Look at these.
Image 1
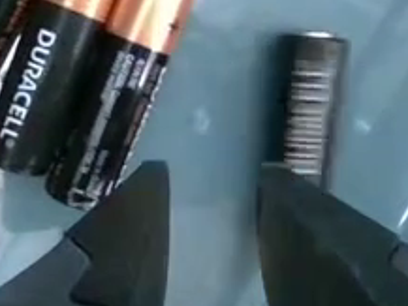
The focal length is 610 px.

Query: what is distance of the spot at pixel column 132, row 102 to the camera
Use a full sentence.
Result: The camera sees the spot at pixel column 132, row 102 at a depth of 10.6 cm.
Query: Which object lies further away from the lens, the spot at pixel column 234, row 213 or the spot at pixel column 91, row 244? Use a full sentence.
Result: Comparing how far the spot at pixel column 234, row 213 and the spot at pixel column 91, row 244 are from the camera, the farther is the spot at pixel column 234, row 213.
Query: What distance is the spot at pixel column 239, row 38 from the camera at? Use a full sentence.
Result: Looking through the camera, the spot at pixel column 239, row 38 is about 12.0 cm away.
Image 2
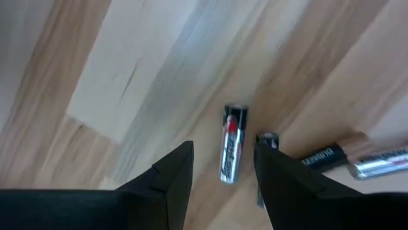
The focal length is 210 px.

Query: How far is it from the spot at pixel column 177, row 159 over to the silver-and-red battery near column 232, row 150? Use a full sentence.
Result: The real-world distance between the spot at pixel column 177, row 159 and the silver-and-red battery near column 232, row 150 is approximately 5.6 cm.
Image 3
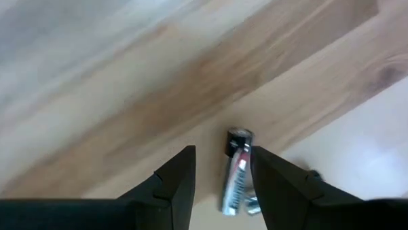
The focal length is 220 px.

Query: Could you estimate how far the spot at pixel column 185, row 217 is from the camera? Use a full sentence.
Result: The z-distance from the camera to the spot at pixel column 185, row 217 is 7.9 cm.
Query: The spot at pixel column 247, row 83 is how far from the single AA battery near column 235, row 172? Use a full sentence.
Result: Measured point to point, the single AA battery near column 235, row 172 and the spot at pixel column 247, row 83 are 5.1 cm apart.
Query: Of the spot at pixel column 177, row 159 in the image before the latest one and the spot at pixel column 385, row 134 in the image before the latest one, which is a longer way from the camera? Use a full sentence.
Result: Of the spot at pixel column 177, row 159 in the image before the latest one and the spot at pixel column 385, row 134 in the image before the latest one, the one with the larger depth is the spot at pixel column 385, row 134 in the image before the latest one.
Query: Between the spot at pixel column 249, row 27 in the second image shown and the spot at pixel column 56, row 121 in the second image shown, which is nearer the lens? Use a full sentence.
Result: The spot at pixel column 56, row 121 in the second image shown and the spot at pixel column 249, row 27 in the second image shown differ in depth, and the closer of them is the spot at pixel column 249, row 27 in the second image shown.
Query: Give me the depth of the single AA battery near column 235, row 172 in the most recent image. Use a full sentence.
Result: The camera is separated from the single AA battery near column 235, row 172 in the most recent image by 12.5 cm.
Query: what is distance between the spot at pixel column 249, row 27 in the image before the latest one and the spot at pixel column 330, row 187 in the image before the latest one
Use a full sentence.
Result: The distance of the spot at pixel column 249, row 27 in the image before the latest one from the spot at pixel column 330, row 187 in the image before the latest one is about 9.7 cm.
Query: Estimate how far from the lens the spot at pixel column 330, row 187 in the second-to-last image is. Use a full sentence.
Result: In camera coordinates, the spot at pixel column 330, row 187 in the second-to-last image has a depth of 6.1 cm.
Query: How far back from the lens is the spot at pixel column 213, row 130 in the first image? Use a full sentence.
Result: The spot at pixel column 213, row 130 in the first image has a depth from the camera of 12.3 cm.
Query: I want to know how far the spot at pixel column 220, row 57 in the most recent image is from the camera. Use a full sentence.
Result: Judging by eye, the spot at pixel column 220, row 57 in the most recent image is 11.1 cm from the camera.
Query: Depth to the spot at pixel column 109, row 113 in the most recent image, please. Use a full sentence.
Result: Looking through the camera, the spot at pixel column 109, row 113 in the most recent image is about 11.1 cm away.
